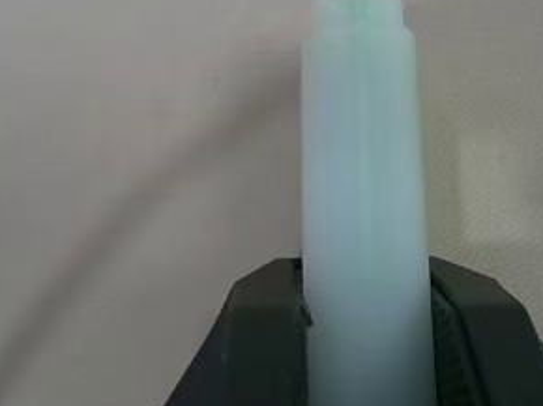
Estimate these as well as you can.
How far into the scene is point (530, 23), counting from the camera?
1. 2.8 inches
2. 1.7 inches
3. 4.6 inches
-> 3
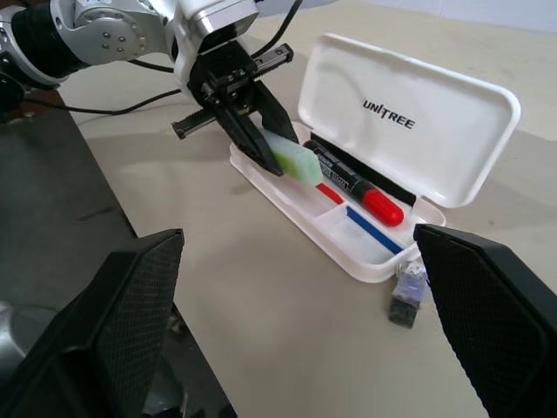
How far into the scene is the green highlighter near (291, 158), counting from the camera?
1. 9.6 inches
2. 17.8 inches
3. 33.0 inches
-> 1
